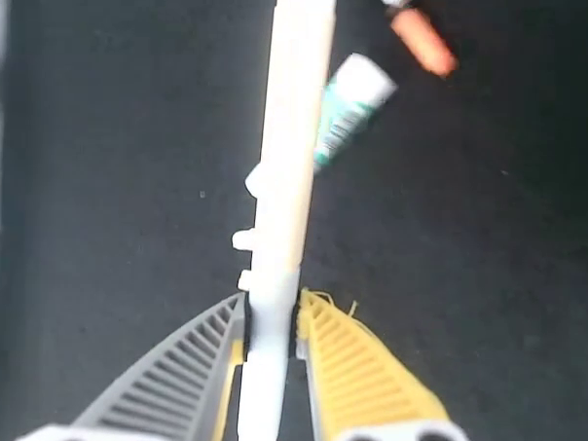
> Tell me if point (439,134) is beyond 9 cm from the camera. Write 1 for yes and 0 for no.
1
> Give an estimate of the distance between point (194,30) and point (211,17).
Approx. 1.5 cm
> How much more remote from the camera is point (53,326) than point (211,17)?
Approx. 12.6 cm
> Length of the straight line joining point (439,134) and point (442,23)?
Approx. 4.9 cm
